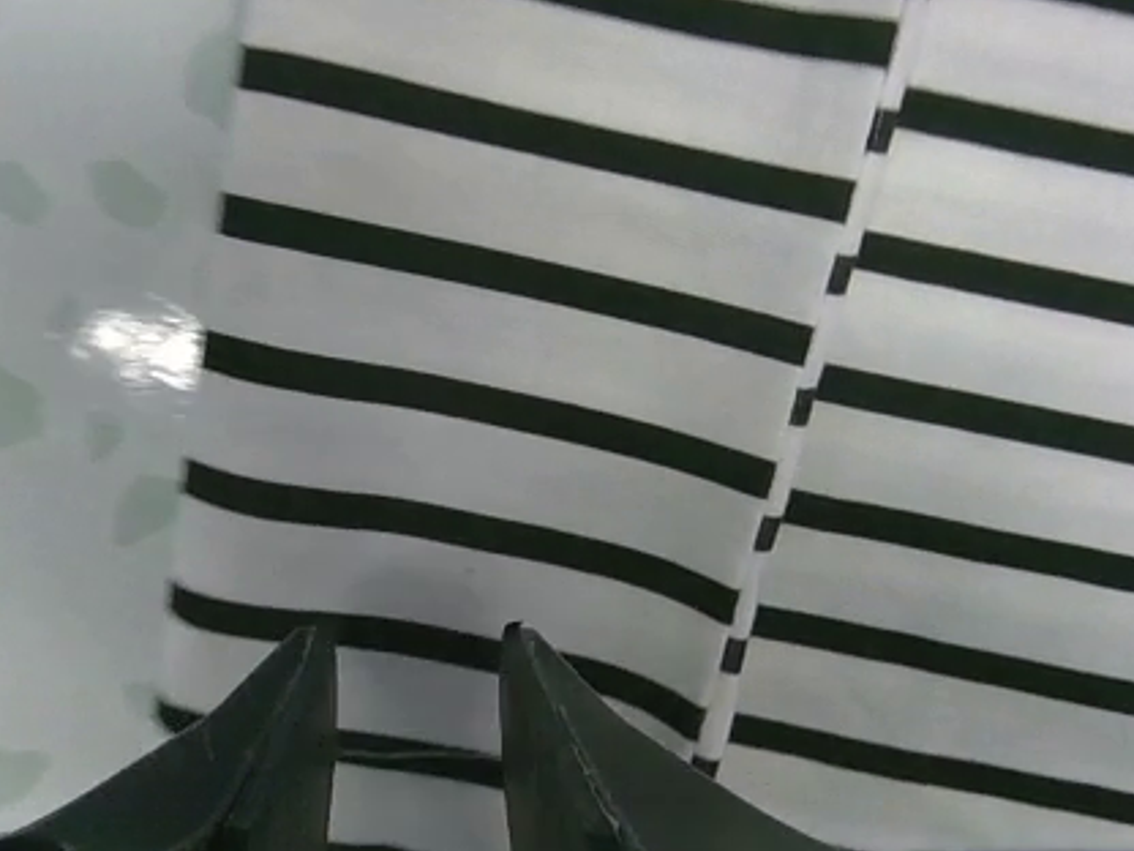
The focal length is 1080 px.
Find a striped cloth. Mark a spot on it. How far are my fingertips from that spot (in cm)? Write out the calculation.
Where the fingertips would meet: at (415, 656), depth ≈ 14.9 cm
Striped cloth: at (557, 102), depth ≈ 14.5 cm
Ahead = object depth - fingertip depth = 14.5 - 14.9 = -0.4 cm
Right of the fingertips ≈ 1.9 cm
Down from the fingertips ≈ -7.6 cm
Total distance = sqrt(ahead^2 + right^2 + down^2) = sqrt((-0.4)^2 + 1.9^2 + (-7.6)^2) = 7.8 cm
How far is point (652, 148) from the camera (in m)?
0.146
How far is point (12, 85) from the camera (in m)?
0.150
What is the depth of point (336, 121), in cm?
14.8
